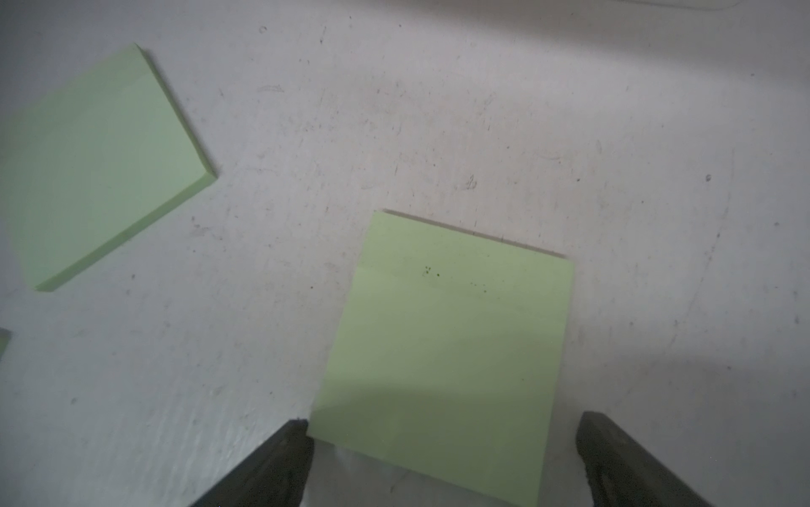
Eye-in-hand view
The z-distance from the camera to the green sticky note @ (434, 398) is 3.9 inches.
